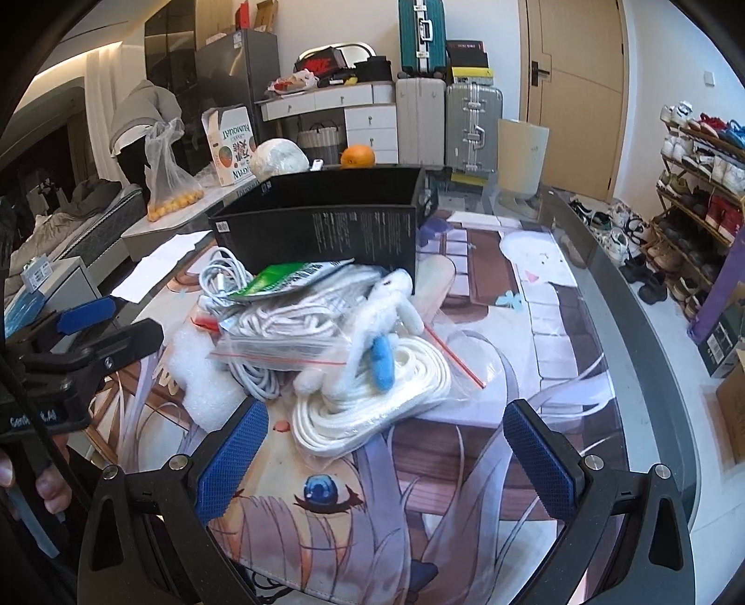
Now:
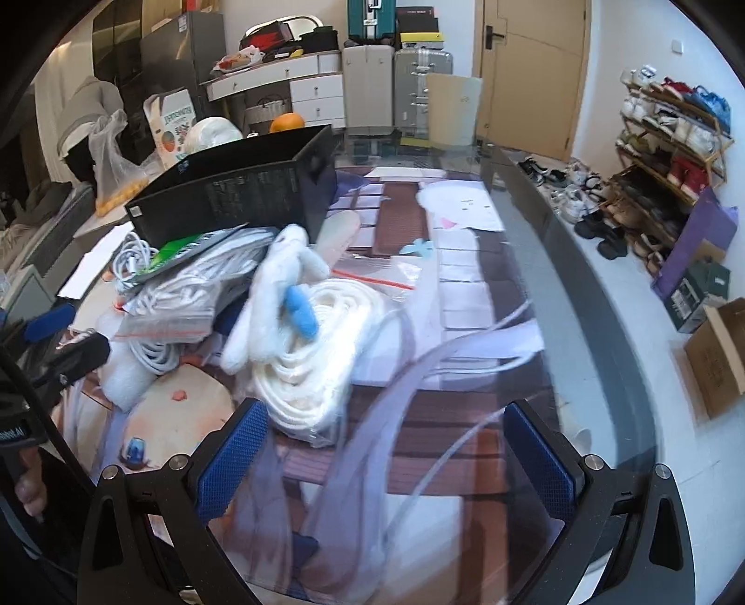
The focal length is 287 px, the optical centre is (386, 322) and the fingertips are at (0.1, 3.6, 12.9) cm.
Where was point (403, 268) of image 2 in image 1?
[500, 319]
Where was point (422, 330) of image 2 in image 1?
[523, 378]
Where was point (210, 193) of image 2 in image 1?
[317, 224]
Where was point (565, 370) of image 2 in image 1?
[629, 415]
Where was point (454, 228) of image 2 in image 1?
[537, 281]
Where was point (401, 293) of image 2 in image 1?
[502, 343]
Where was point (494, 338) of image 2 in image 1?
[578, 387]
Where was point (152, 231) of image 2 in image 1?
[241, 250]
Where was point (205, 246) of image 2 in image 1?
[319, 277]
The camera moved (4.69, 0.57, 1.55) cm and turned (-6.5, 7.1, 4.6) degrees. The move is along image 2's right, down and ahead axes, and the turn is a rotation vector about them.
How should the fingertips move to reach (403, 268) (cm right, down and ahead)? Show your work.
Match in image 1: (500, 319)
Lens distortion: too large to triangulate
Depth by eye ~ 19.3 cm
Right of the camera = (x - centre x) * depth / focal length = (403 - 386) * 19.3 / 287 = 1.1 cm
Down from the camera = (y - centre y) * depth / focal length = (268 - 322) * 19.3 / 287 = -3.6 cm
From the fingertips = (right, down, depth) - fingertips = (1.1, -3.6, 19.3) - (0.1, 3.6, 12.9) = (1.0, -7.2, 6.4) cm
Between the fingers? no
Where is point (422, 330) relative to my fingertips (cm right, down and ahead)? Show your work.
Match in image 1: (523, 378)
Lens distortion: too large to triangulate
Depth by eye ~ 16.0 cm
Right of the camera = (x - centre x) * depth / focal length = (422 - 386) * 16.0 / 287 = 2.0 cm
Down from the camera = (y - centre y) * depth / focal length = (330 - 322) * 16.0 / 287 = 0.4 cm
From the fingertips = (right, down, depth) - fingertips = (2.0, 0.4, 16.0) - (0.1, 3.6, 12.9) = (1.9, -3.2, 3.1) cm
Between the fingers? no
